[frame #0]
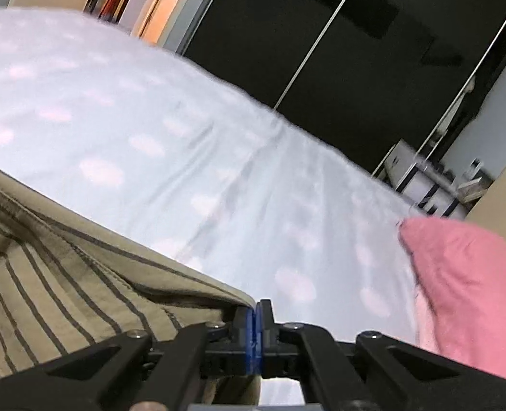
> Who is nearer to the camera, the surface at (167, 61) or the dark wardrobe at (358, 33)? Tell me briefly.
The surface at (167, 61), it seems.
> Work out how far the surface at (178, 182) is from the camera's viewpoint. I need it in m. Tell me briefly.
Depth: 0.608m.
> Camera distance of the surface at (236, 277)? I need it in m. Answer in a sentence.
I'd say 0.488m.
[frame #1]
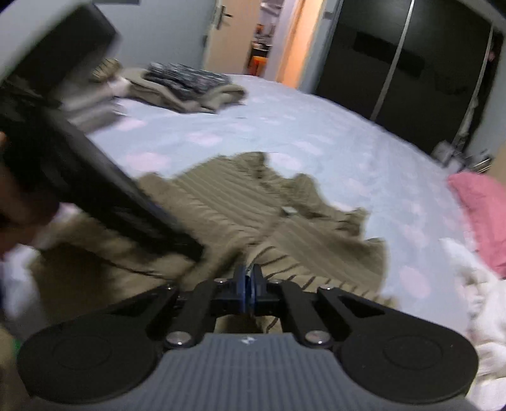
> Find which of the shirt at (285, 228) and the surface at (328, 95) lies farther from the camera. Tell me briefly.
The surface at (328, 95).
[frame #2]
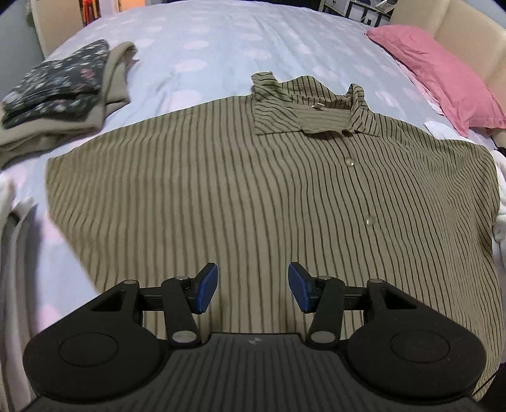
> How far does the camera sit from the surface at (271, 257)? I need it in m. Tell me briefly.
Maybe 0.253m.
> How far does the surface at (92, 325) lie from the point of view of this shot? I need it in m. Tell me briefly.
0.055m from the camera.
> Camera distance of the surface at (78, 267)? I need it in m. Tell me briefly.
About 0.226m.
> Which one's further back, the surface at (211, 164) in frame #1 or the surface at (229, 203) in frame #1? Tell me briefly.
Probably the surface at (211, 164) in frame #1.
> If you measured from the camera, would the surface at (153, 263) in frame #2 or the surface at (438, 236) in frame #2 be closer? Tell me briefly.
The surface at (153, 263) in frame #2, I think.
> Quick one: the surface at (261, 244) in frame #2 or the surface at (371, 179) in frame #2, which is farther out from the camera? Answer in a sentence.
It's the surface at (371, 179) in frame #2.
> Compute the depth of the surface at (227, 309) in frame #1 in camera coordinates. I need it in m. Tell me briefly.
About 0.091m from the camera.
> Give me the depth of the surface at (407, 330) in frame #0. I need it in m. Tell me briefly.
0.605m, roughly.
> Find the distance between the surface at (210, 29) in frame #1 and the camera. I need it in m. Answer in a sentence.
It's about 1.798m away.
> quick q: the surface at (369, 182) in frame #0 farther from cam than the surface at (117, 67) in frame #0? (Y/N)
Y
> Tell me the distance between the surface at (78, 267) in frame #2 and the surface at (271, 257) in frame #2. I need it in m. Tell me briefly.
About 0.238m apart.
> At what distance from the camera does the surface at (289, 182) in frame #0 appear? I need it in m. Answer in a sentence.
It's roughly 0.878m from the lens.
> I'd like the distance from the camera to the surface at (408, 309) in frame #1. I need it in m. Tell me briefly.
Estimated at 0.266m.
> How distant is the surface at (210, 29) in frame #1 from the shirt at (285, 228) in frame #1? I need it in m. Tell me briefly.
2.418m
